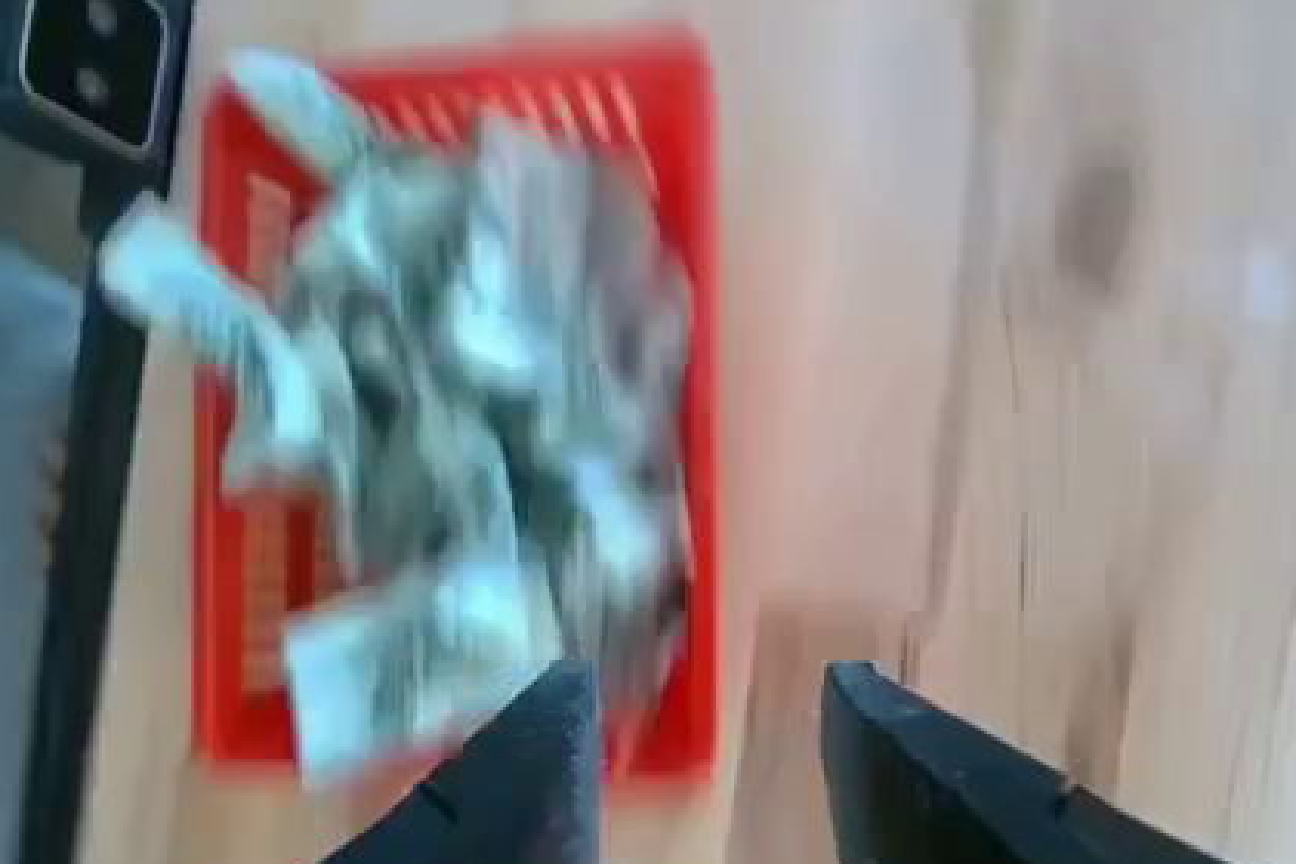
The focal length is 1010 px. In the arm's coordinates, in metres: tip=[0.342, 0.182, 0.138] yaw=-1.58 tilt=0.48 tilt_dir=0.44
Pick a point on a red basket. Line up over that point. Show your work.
Red basket: at (615, 91)
Where the gripper would land: (799, 641)
Gap right in the image ~ -0.032 m
Gap up in the image ~ 0.114 m
Image right, in the arm's axes = (cos(yaw), sin(yaw)) = (cos(-1.58), sin(-1.58)) = (-0.009, -1.000)
Image up, in the arm's axes = (-sin(yaw), cos(yaw)) = (1.000, -0.009)
Move = gap right * image right + gap up * image up = -0.032 * (-0.009, -1.000) + 0.114 * (1.000, -0.009) = (0.114, 0.031) m
New position = tip + move = (0.342, 0.182) + (0.114, 0.031) = (0.456, 0.213) m
Length of the move = sqrt(0.114**2 + 0.031**2) = 0.118 m
Lined up already (within 0.02 m)? 0.118 >= 0.02, so no
